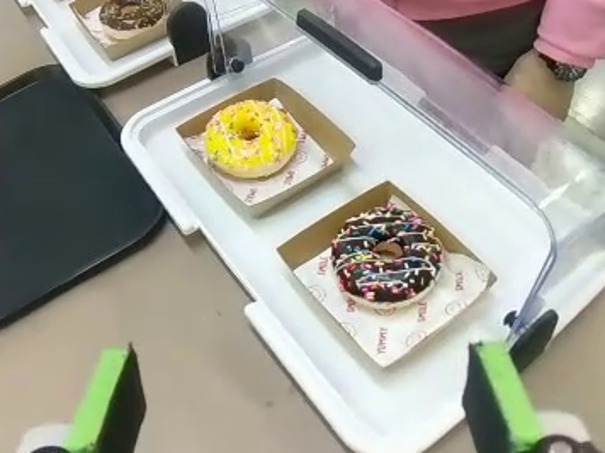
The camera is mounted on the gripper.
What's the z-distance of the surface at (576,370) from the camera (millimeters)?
436 mm
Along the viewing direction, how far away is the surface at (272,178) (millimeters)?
576 mm
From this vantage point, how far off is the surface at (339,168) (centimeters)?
57.7 cm
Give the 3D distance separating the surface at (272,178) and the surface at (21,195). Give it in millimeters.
296 mm
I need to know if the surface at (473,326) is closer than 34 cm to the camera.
No
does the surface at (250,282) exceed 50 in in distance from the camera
No
